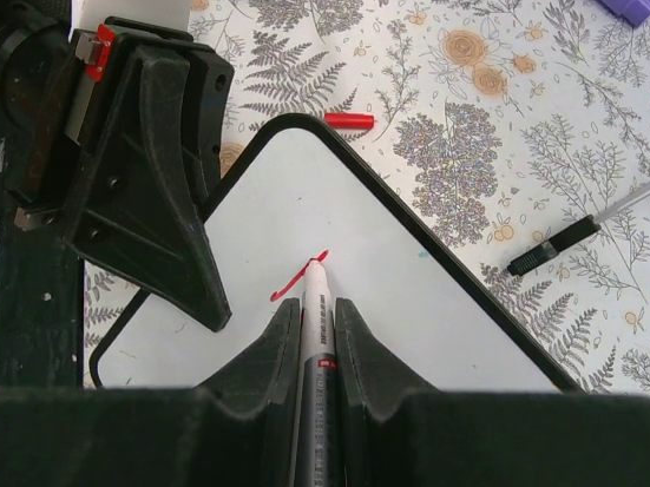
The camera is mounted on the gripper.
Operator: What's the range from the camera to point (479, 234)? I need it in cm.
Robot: about 35.9 centimeters
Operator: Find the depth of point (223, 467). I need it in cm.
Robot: about 4.9 centimeters
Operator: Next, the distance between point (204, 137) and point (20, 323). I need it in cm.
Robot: about 23.2 centimeters
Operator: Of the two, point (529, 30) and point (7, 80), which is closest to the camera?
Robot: point (7, 80)
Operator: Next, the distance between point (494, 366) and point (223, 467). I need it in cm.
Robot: about 15.0 centimeters
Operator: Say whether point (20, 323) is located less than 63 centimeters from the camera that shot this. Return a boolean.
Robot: true
